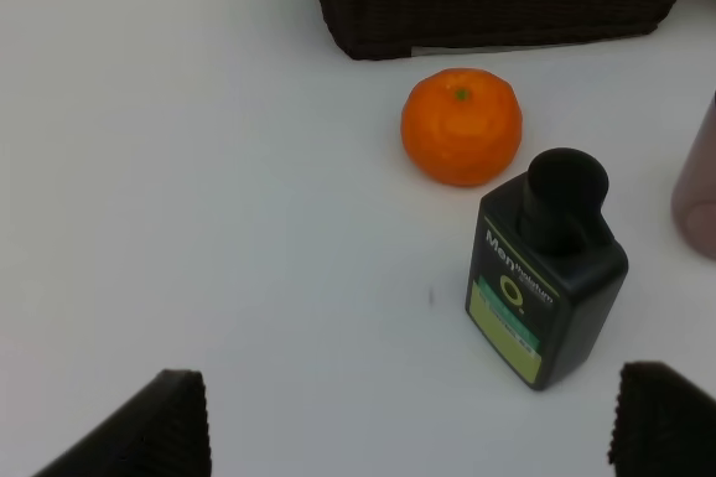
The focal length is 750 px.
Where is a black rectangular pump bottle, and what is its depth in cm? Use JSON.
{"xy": [549, 264], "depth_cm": 31.5}
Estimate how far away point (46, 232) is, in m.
0.44
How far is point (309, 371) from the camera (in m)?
0.39
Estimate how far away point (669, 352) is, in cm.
40.1
